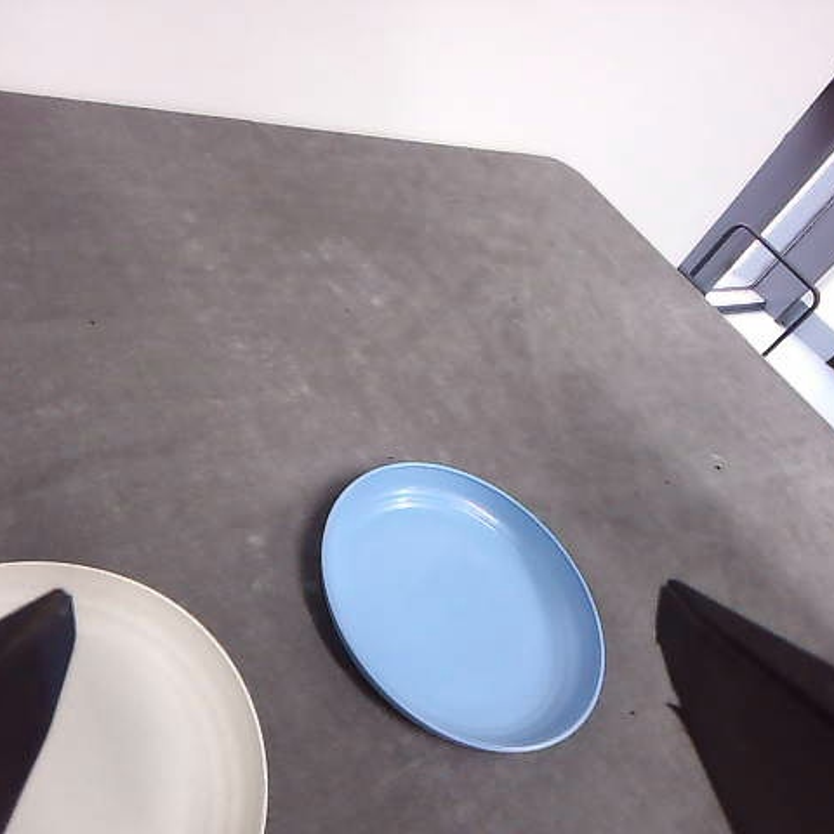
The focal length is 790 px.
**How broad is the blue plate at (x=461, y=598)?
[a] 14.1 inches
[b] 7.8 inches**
b

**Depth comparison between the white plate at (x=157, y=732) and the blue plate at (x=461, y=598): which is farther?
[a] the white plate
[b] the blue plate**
b

